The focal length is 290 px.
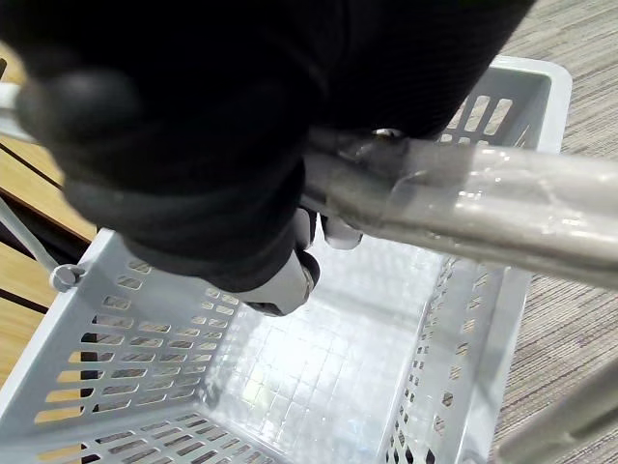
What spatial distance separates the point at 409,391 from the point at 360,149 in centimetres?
29.5

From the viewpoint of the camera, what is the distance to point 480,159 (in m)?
0.057

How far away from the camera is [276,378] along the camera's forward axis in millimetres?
347

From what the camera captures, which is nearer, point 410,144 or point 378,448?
point 410,144

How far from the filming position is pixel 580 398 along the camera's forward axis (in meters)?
0.080

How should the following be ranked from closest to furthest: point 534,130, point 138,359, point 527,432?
point 527,432 → point 534,130 → point 138,359

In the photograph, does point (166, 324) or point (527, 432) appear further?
point (166, 324)

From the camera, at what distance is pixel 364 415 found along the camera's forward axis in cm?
31.5

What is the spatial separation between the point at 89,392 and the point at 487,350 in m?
0.303

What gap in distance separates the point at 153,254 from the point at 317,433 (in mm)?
329

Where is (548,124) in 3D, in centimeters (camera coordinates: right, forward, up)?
(14.7, 17.1, 7.1)

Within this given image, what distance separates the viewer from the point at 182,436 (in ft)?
0.935

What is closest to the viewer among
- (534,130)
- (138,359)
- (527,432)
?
(527,432)

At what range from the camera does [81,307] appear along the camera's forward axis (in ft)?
0.719

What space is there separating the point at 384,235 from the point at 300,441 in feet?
1.099

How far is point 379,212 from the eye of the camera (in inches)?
2.45

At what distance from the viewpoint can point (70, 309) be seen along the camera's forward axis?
0.213m

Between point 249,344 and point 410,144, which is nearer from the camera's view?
point 410,144

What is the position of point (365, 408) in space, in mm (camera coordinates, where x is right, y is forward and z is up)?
(70, 317, -179)

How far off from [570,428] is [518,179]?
8.2cm

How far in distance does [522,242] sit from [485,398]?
117 millimetres

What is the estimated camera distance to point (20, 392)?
0.648ft

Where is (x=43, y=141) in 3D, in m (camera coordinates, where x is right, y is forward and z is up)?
(-0.043, 0.048, 0.017)
